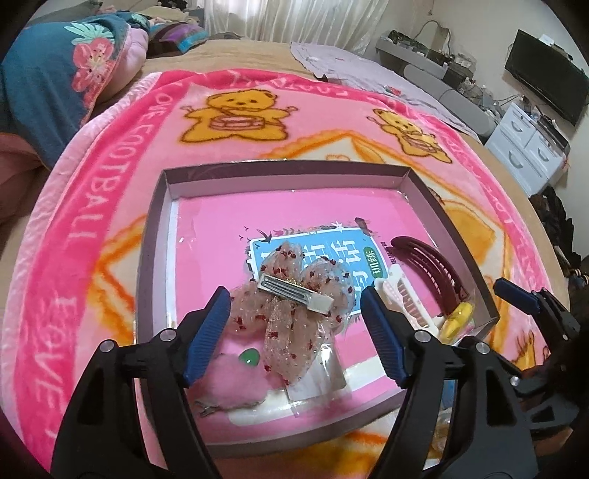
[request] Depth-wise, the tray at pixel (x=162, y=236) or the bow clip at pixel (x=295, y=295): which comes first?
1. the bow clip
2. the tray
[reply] 1
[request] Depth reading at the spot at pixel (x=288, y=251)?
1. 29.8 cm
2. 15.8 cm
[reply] 2
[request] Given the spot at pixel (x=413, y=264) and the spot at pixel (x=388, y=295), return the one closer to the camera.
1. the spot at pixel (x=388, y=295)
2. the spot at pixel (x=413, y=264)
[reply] 1
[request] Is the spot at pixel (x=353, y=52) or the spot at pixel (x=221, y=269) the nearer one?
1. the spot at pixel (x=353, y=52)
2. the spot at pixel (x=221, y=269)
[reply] 2
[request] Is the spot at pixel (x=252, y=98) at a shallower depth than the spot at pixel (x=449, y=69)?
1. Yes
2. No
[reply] 1
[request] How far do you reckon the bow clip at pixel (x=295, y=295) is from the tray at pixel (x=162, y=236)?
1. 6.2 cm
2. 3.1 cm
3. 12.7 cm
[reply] 3
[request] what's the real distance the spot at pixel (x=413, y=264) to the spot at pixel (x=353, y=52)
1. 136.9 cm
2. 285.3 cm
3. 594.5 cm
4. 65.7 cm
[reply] 2
